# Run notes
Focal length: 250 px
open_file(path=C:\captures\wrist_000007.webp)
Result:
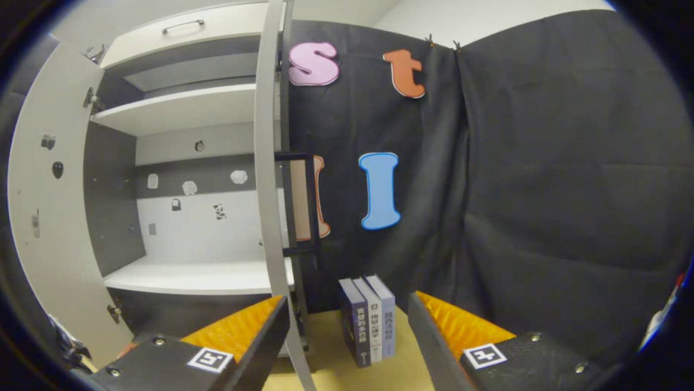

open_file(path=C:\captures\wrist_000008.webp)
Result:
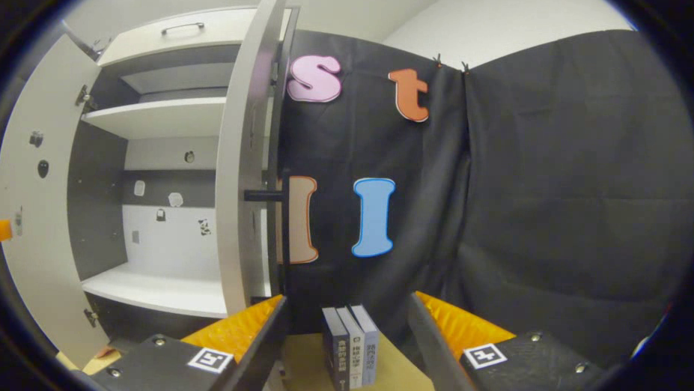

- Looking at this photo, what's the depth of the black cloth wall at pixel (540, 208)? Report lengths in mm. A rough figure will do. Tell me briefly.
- Close to 621 millimeters.
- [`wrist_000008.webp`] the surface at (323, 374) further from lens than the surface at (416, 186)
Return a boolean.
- false
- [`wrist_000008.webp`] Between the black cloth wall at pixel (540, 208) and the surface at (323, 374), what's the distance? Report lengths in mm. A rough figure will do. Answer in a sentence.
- That's roughly 941 millimeters.
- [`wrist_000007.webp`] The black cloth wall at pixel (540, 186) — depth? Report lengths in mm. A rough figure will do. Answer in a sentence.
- It's roughly 646 millimeters from the lens.
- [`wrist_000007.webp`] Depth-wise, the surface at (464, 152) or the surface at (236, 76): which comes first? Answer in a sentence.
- That's the surface at (236, 76).
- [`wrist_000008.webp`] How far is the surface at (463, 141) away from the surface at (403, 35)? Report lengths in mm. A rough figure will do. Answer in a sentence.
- That's roughly 1362 millimeters.
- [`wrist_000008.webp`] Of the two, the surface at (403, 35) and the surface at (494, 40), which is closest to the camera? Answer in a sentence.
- That's the surface at (494, 40).
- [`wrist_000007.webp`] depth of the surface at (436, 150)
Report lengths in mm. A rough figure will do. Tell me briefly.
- Roughly 921 millimeters from the viewpoint.
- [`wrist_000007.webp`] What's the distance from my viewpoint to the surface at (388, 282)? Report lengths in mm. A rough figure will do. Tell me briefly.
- Depth: 941 millimeters.
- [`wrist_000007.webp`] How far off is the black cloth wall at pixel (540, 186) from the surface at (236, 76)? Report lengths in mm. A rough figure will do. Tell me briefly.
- Close to 1101 millimeters.
